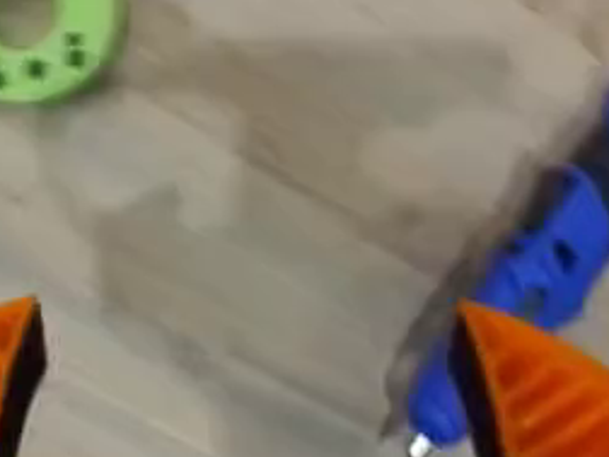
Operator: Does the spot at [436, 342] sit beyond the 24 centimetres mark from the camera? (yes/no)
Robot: Yes
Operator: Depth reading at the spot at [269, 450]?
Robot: Roughly 47.5 centimetres
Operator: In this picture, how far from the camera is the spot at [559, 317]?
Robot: Roughly 44.6 centimetres
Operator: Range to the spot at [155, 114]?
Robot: Roughly 43.4 centimetres
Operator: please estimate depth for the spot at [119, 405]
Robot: Roughly 45.7 centimetres
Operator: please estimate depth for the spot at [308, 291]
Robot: Roughly 46.2 centimetres
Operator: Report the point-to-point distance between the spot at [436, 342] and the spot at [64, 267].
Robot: Roughly 20.0 centimetres
